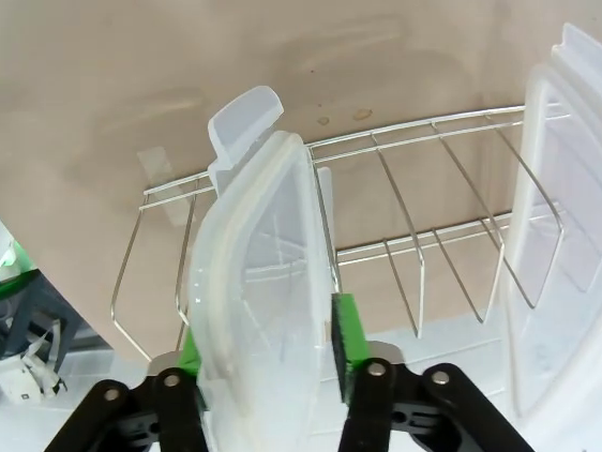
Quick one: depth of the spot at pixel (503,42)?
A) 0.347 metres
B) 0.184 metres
B
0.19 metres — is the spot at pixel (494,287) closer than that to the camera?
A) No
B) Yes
A
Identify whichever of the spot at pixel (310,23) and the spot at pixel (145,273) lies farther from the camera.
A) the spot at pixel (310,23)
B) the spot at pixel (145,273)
B
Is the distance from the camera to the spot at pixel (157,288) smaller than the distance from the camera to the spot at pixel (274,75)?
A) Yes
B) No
B
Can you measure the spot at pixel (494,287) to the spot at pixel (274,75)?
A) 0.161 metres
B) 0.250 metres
B
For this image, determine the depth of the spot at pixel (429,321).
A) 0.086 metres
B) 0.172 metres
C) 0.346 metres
C
